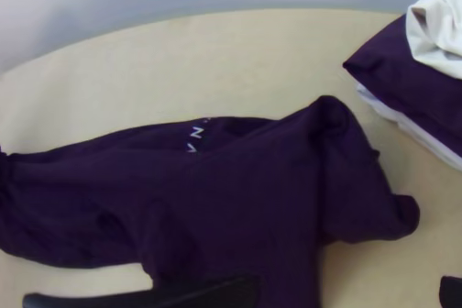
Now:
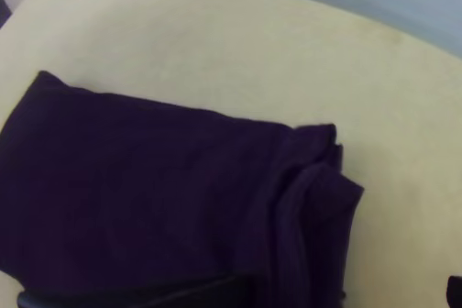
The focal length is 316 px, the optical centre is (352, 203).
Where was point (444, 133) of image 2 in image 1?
[206, 61]
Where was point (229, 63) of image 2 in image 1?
[100, 80]
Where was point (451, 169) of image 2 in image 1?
[208, 78]
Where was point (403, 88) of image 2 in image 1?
[184, 48]
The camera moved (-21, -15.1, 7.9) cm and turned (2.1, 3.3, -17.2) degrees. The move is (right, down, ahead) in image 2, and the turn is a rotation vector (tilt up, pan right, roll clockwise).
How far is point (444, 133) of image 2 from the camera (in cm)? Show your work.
In image 1: (206, 61)
Lens distortion: too large to triangulate
Depth by eye ~ 24.1 cm
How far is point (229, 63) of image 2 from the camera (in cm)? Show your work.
In image 1: (100, 80)
Lens distortion: too large to triangulate
Depth by eye ~ 22.1 cm
